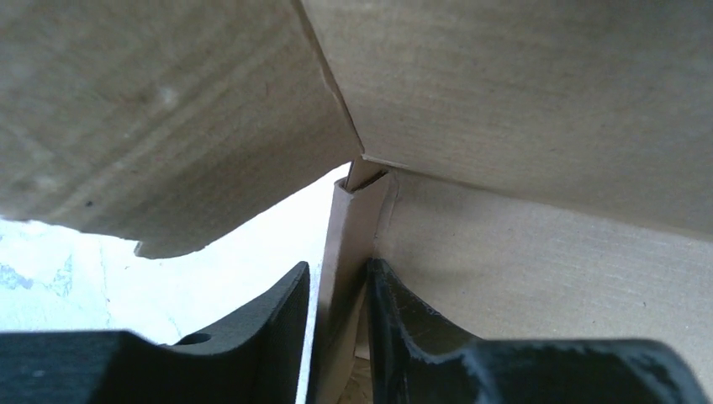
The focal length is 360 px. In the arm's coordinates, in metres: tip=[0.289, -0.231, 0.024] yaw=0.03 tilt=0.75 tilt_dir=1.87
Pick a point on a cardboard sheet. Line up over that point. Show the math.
Cardboard sheet: at (530, 269)
Where the gripper would land: (342, 264)
Error right in the image ≈ 0.073 m
Error up in the image ≈ 0.001 m
Image right, in the arm's axes = (cos(yaw), sin(yaw)) = (cos(0.03), sin(0.03)) = (1.000, 0.030)
Image up, in the arm's axes = (-sin(yaw), cos(yaw)) = (-0.030, 1.000)
Move = error right × image right + error up × image up = 0.073 × (1.000, 0.030) + 0.001 × (-0.030, 1.000) = (0.073, 0.003) m
Target = tip + move = (0.289, -0.231) + (0.073, 0.003) = (0.362, -0.228) m
Length of the move = √(0.073² + 0.003²) = 0.073 m
Lined up before moving (within 0.02 m)? 0.073 ≥ 0.02, so no
